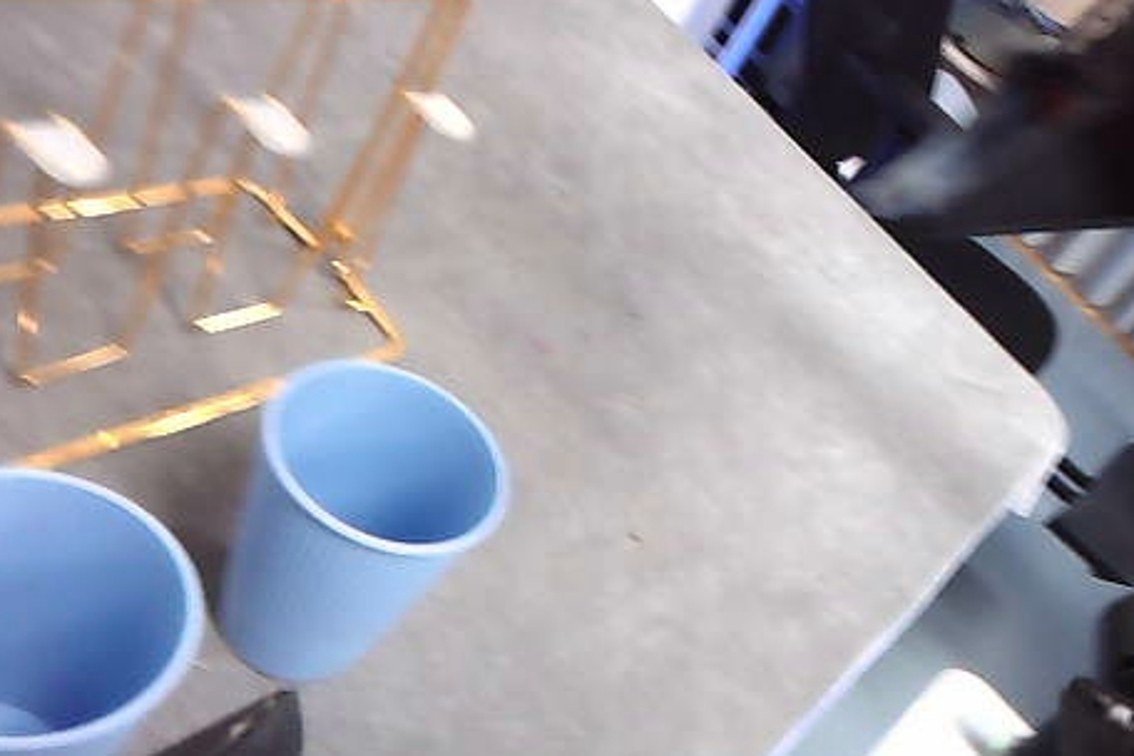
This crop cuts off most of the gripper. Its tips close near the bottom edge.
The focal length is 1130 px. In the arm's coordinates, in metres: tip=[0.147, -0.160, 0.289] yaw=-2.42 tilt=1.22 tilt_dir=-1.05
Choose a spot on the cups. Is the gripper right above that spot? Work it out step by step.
Cups: pixel (18, 645)
Going straight down, the gripper lands: below the picture
Gap right in the picture: about -0.099 m
Gap up in the picture: about 0.143 m
Picture right, in the arm's axes = (cos(yaw), sin(yaw)) = (cos(-2.42), sin(-2.42)) = (-0.751, -0.661)
Picture up, in the arm's axes = (-sin(yaw), cos(yaw)) = (0.661, -0.751)
Move = gap right * picture right + gap up * picture up = -0.099 * (-0.751, -0.661) + 0.143 * (0.661, -0.751) = (0.169, -0.042) m
Goal = tip + move = (0.147, -0.160) + (0.169, -0.042) = (0.316, -0.202) m
Length of the move = sqrt(0.169^2 + (-0.042)^2) = 0.174 m
Lined up (within 0.02 m)? 0.174 >= 0.02, so no
